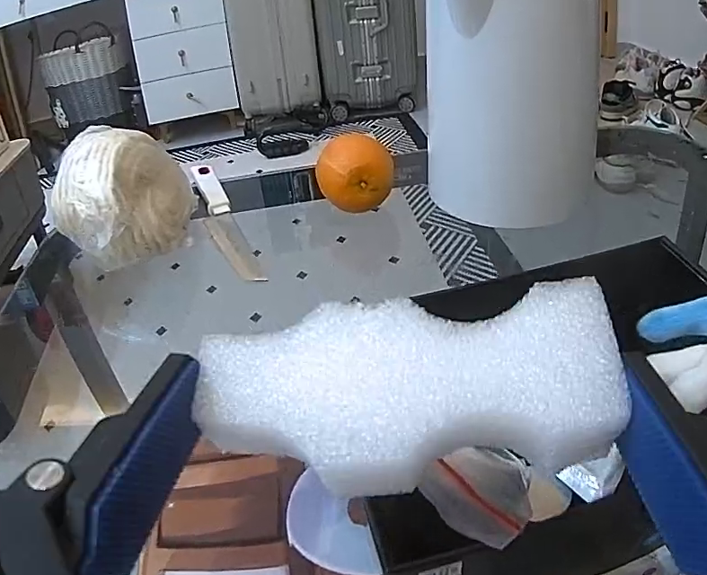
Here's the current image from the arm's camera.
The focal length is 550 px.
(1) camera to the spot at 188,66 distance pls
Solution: The spot at 188,66 lies at roughly 175.7 cm from the camera.
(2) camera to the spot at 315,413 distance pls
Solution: The spot at 315,413 lies at roughly 10.6 cm from the camera.
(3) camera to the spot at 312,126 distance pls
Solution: The spot at 312,126 lies at roughly 189.2 cm from the camera.
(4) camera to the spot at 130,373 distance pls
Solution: The spot at 130,373 lies at roughly 32.1 cm from the camera.
